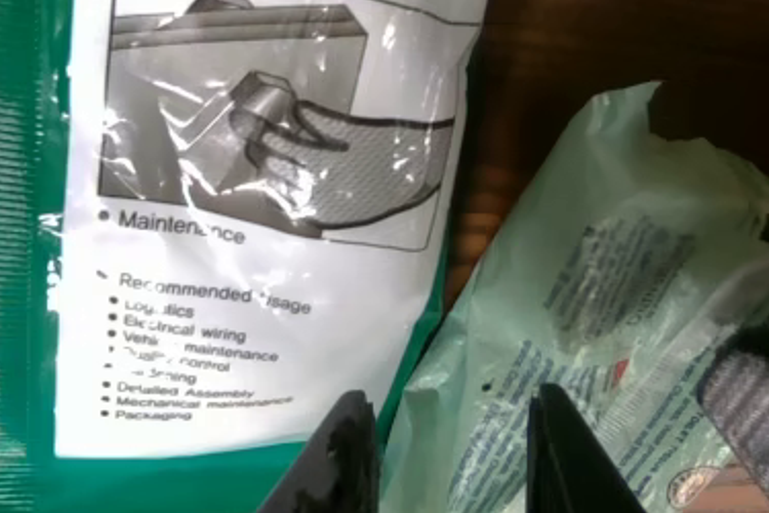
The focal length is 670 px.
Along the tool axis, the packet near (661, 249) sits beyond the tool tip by 0.023 metres.
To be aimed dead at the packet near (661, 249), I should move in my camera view up.
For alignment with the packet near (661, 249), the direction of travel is right.
